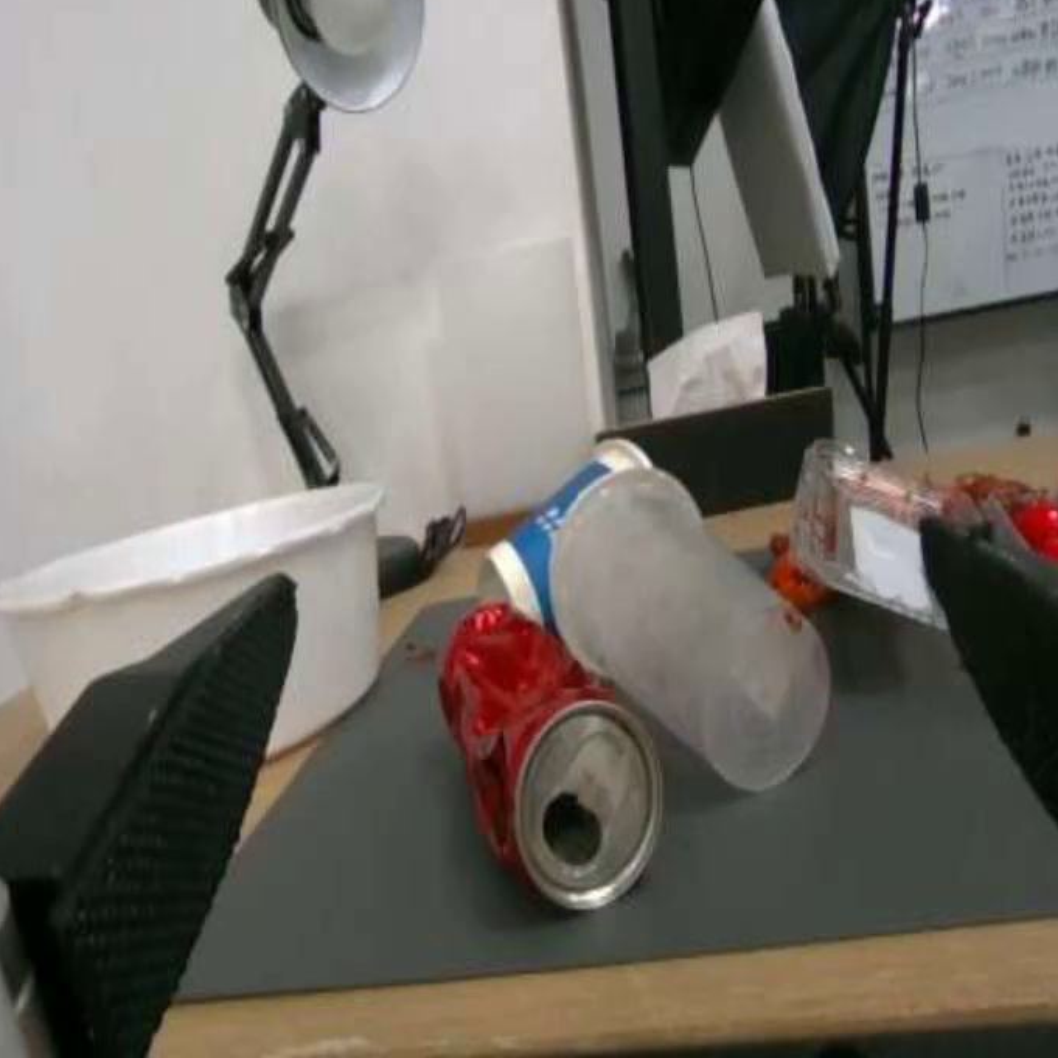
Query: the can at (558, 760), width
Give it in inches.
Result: 2.6
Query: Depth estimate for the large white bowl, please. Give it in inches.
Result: 14.4
